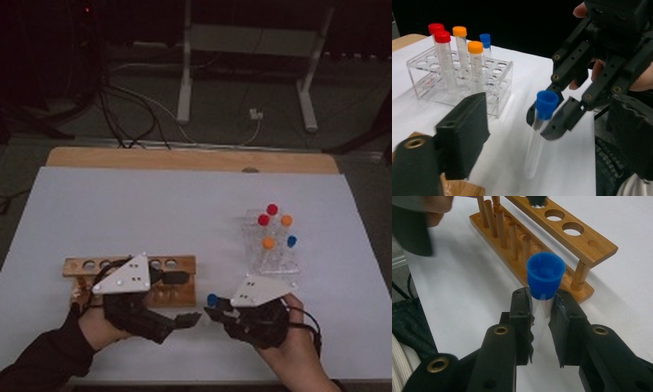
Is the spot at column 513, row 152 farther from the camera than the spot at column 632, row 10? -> yes
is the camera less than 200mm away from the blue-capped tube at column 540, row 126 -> yes
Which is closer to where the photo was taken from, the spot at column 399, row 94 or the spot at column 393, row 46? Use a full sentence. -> Of the spot at column 399, row 94 and the spot at column 393, row 46, the camera is closer to the spot at column 399, row 94.
